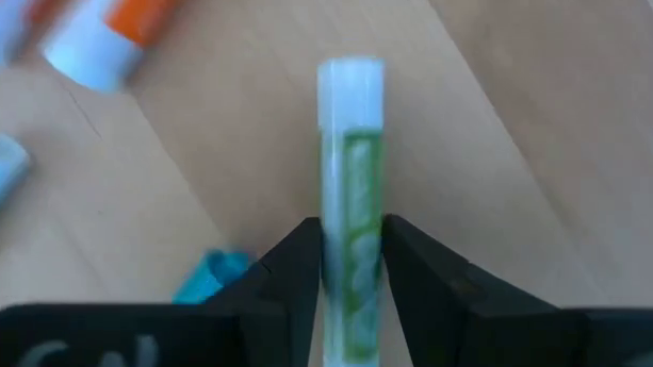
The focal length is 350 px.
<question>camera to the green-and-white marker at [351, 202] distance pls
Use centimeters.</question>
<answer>8.9 cm</answer>
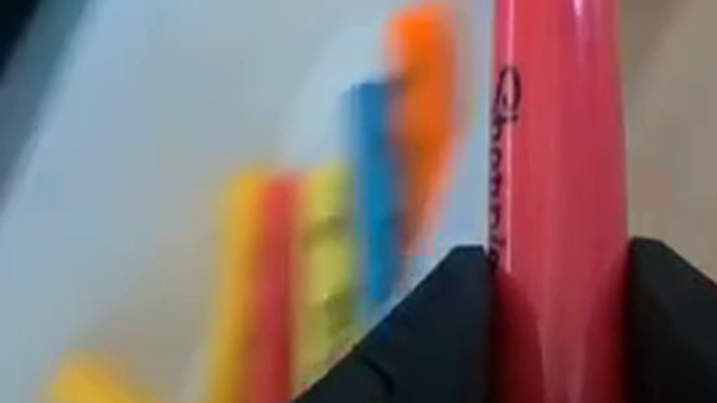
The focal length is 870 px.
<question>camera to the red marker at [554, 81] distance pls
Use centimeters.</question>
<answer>10.0 cm</answer>
